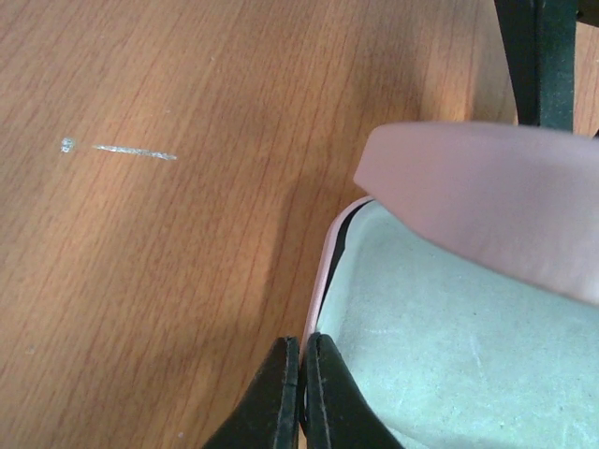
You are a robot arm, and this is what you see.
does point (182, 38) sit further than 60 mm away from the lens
yes
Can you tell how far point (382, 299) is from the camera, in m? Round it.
0.11 m
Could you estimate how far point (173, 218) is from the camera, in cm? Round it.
11 cm
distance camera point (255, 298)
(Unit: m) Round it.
0.11 m
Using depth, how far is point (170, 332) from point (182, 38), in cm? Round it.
9 cm
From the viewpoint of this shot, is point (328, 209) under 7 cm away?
no
